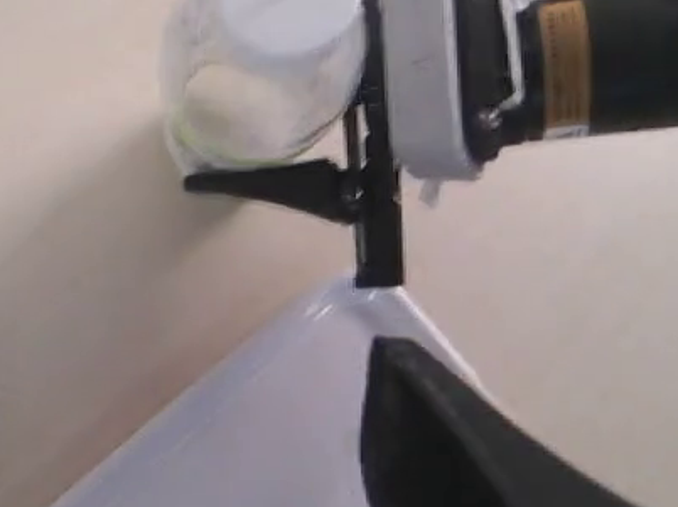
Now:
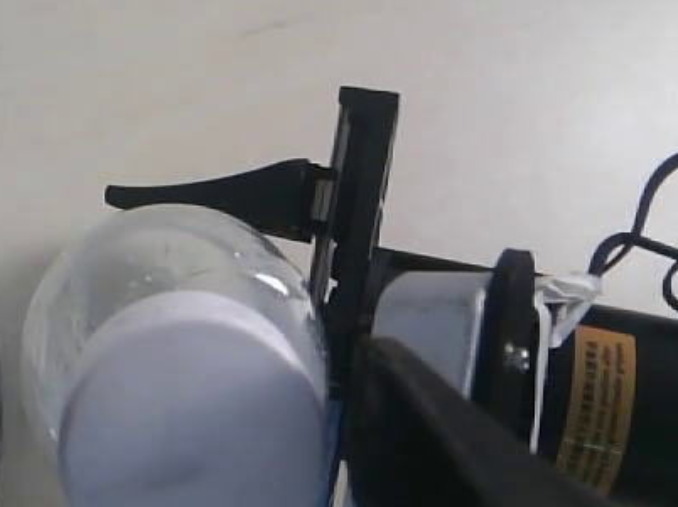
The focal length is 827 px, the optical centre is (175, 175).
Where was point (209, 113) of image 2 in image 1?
out of view
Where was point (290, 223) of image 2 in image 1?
hidden
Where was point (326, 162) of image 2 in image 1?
out of view
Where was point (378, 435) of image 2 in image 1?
on the gripper
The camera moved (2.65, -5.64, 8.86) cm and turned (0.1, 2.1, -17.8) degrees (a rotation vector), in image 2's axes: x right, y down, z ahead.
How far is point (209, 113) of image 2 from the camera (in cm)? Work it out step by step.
Same point in image 1: out of view, so can't triangulate
Estimated depth ≈ 37.3 cm
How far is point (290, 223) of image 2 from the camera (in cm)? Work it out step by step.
Same point in image 1: hidden, so can't triangulate
Estimated depth ≈ 25.0 cm
